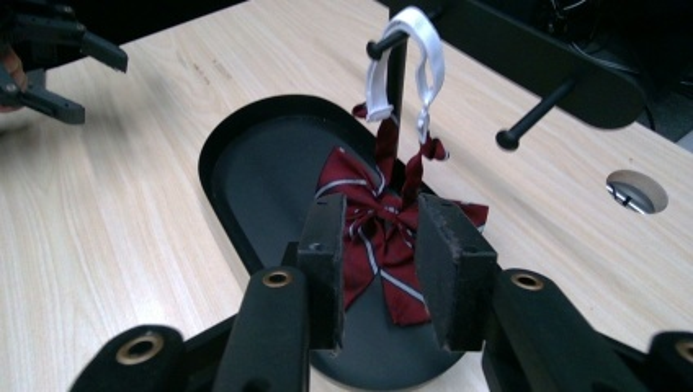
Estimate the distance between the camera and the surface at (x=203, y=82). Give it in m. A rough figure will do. Looks like 0.44 m.
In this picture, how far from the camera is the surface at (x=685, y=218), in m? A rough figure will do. That's 0.30 m.
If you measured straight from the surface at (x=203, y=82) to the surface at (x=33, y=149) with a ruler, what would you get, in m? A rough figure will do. Around 0.20 m, point to point.
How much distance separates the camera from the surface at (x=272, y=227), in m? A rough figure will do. I'd estimate 0.31 m.
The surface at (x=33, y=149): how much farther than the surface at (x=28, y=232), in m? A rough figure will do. My estimate is 0.06 m.
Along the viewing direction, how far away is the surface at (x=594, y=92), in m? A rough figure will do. I'd estimate 0.13 m.
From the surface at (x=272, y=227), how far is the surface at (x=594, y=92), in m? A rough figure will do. It comes to 0.25 m.
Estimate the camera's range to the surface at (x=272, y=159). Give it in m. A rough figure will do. It's roughly 0.36 m from the lens.
